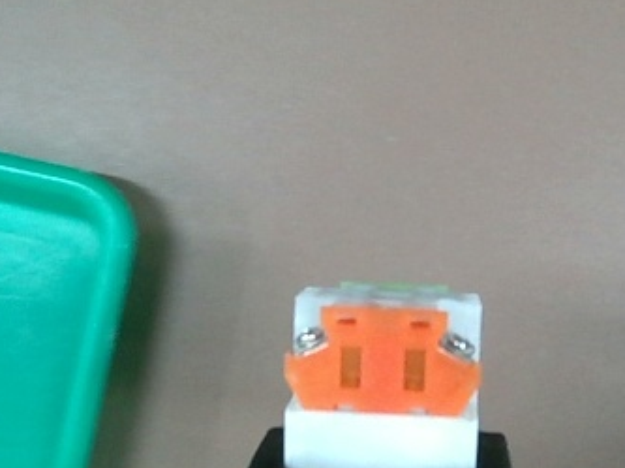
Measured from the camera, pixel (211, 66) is 328 millimeters away.
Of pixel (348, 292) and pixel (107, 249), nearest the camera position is pixel (348, 292).
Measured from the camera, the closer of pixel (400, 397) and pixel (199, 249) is pixel (400, 397).
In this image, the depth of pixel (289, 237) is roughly 324 millimeters.
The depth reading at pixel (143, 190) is 332 millimeters.
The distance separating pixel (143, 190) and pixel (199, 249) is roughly 35 millimeters.
